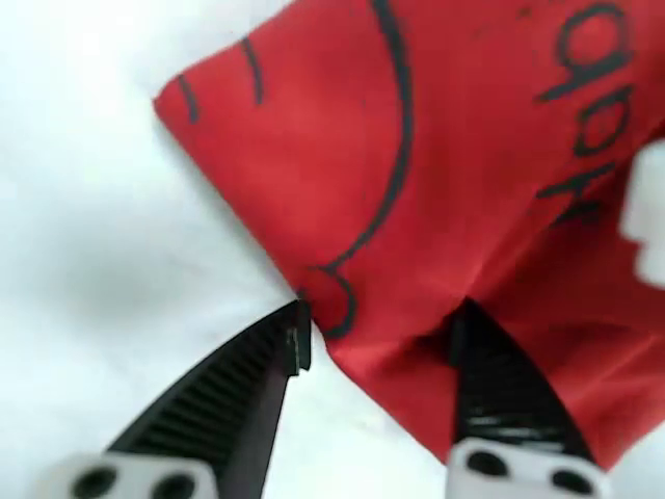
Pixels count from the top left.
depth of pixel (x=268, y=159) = 10.9 centimetres.
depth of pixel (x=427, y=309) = 12.1 centimetres.
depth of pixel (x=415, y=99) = 10.3 centimetres.
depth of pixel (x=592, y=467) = 7.4 centimetres.
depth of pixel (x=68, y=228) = 12.2 centimetres.
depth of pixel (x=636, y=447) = 15.9 centimetres.
